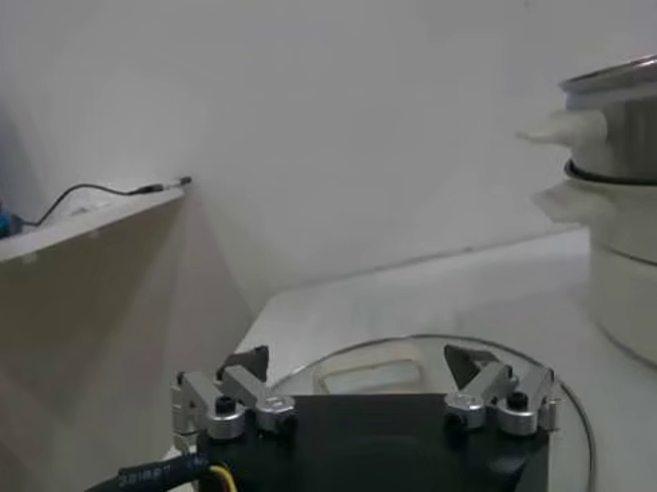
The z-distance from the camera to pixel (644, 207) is 11.1 inches.
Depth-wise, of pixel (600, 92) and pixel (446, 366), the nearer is pixel (600, 92).
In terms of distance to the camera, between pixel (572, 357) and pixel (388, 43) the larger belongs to pixel (388, 43).
